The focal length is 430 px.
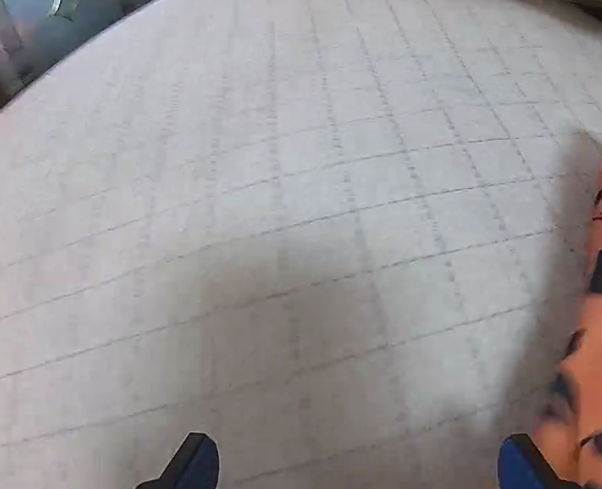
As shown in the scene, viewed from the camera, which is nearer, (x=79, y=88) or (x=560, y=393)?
(x=560, y=393)

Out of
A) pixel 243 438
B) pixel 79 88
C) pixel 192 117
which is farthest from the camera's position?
pixel 79 88

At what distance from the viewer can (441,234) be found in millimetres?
188

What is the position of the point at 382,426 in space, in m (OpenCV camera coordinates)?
(0.028, 0.064, 0.138)

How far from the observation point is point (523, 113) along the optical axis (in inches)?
9.64

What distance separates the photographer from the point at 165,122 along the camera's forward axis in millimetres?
272

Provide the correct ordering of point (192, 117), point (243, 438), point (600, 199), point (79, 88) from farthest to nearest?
1. point (79, 88)
2. point (192, 117)
3. point (600, 199)
4. point (243, 438)

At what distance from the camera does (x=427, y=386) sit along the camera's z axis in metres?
0.15

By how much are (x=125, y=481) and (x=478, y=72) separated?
32.3 centimetres

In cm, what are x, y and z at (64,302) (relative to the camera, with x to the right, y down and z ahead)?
(-12.0, 2.3, 19.1)

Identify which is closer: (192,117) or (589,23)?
(192,117)

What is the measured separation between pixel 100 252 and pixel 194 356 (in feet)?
0.28

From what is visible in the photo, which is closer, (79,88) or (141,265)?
(141,265)

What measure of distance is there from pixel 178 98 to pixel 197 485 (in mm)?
267

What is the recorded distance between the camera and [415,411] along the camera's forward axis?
0.460 feet

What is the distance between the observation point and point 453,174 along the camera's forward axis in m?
0.21

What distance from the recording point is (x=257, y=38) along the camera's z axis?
1.094 feet

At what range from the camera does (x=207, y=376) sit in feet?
0.52

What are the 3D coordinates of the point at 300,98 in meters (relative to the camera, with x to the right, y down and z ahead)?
(-0.002, -0.096, 0.267)

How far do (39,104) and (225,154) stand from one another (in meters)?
0.26

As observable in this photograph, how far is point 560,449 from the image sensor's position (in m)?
0.11

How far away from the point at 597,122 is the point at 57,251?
0.36m

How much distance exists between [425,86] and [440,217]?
0.392 ft
